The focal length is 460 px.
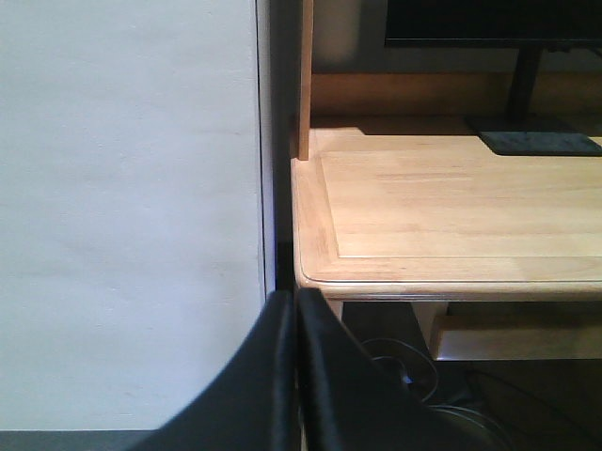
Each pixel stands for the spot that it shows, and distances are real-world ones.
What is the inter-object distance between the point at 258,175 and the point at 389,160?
0.672 ft

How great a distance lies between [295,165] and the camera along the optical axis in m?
0.70

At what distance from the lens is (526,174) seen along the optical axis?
673mm

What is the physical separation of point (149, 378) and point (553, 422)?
89.6cm

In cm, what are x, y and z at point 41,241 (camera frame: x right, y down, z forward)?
(-40.8, 6.0, 77.1)

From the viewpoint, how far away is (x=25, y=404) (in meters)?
0.96

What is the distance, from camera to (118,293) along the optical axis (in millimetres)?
825

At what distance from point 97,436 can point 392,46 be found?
973mm

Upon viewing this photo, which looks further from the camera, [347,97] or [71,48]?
[347,97]

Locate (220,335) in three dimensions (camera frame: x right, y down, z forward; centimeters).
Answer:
(-13.2, 24.5, 87.7)

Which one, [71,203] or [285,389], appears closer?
[285,389]

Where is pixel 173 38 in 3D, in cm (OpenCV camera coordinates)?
(-15.4, -22.0, 61.6)

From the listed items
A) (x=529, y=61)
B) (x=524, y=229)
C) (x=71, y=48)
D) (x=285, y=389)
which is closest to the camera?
(x=285, y=389)

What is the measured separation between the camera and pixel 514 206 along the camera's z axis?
0.59 m

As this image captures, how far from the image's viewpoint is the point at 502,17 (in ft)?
2.26

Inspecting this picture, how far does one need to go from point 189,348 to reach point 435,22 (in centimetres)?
70.5

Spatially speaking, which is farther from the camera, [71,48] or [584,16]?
[584,16]

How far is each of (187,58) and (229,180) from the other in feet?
0.62

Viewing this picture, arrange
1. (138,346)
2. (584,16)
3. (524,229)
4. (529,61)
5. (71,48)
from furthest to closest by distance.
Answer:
(138,346), (529,61), (584,16), (71,48), (524,229)

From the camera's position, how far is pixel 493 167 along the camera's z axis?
27.29 inches

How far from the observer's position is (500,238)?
1.734ft

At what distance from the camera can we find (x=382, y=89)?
0.89 metres
